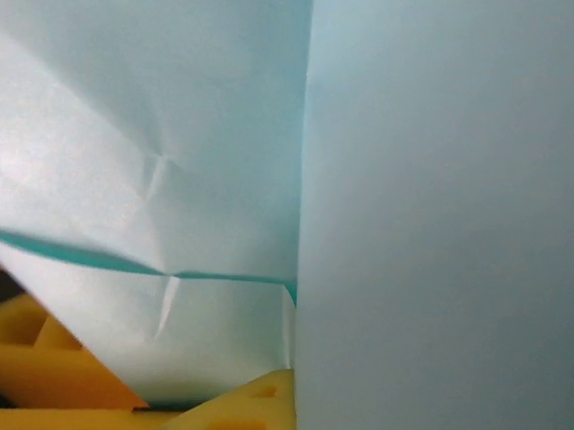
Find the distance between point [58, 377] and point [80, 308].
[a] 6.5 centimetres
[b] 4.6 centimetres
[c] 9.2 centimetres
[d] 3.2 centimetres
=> [d]
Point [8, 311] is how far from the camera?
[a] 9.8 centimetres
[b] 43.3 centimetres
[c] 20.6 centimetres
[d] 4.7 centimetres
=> [a]
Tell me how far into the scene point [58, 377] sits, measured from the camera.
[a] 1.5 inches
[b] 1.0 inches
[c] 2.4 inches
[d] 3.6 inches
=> [d]
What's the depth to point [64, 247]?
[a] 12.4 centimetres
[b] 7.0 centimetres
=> [b]
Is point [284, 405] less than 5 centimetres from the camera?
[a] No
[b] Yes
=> [a]
